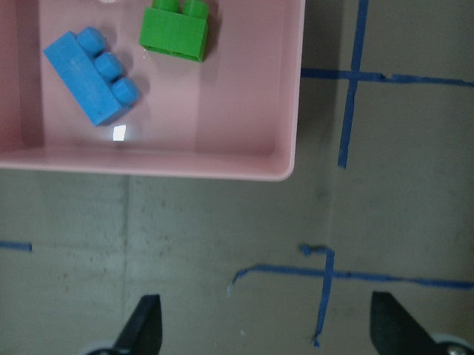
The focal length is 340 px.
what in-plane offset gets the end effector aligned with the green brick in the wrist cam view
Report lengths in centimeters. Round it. 8 centimeters left; 18 centimeters up.
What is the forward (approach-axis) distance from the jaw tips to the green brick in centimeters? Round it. About 21 centimeters.
